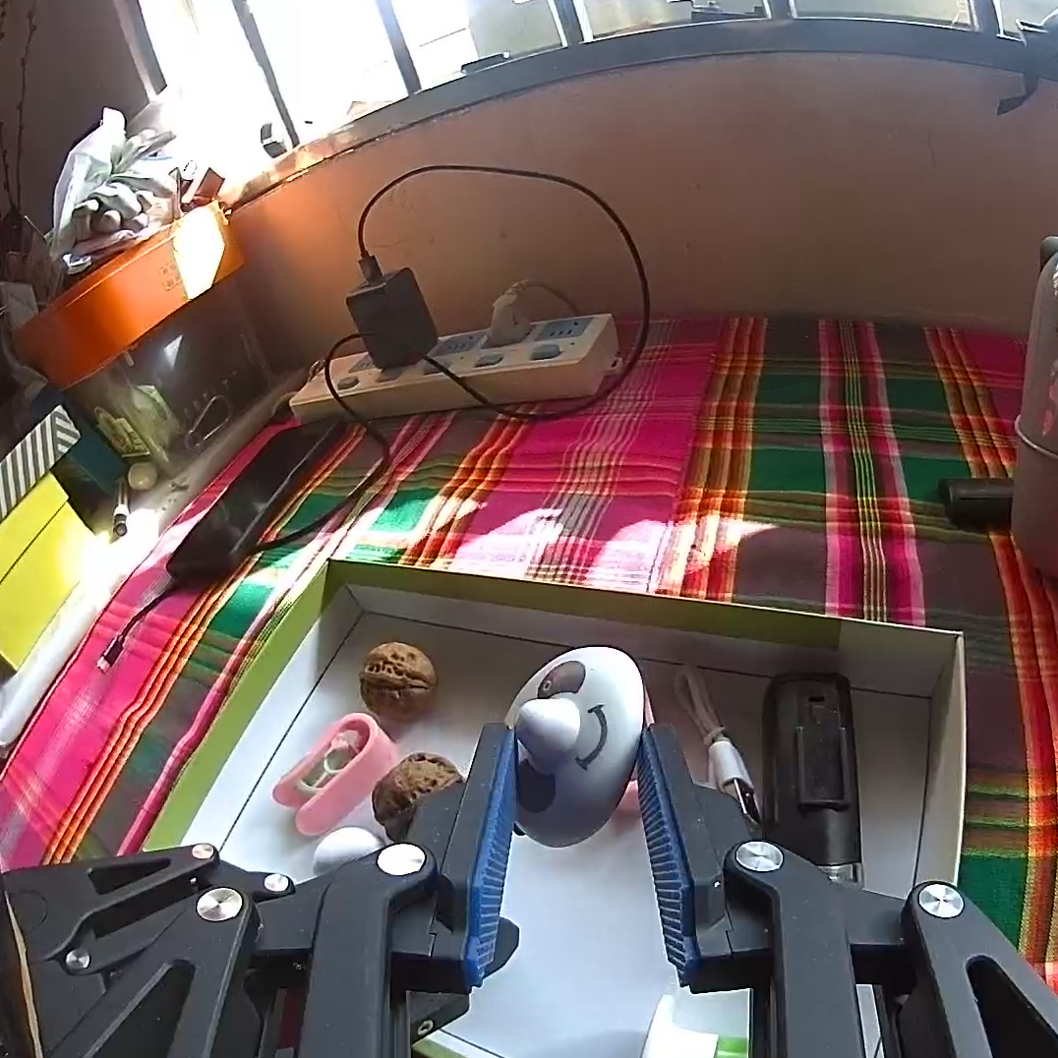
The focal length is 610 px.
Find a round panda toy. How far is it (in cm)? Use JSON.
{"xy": [575, 741], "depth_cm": 11.7}
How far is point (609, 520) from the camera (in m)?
0.271
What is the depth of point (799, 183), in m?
0.309
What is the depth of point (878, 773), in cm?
16.2
